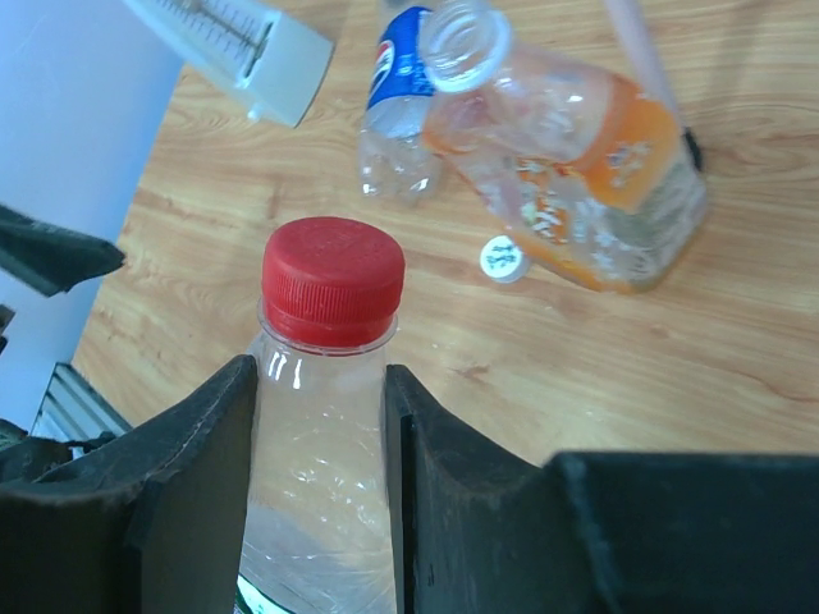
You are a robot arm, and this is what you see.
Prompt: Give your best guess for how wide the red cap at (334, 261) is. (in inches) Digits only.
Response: 1.2

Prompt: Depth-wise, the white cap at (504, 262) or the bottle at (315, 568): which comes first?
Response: bottle

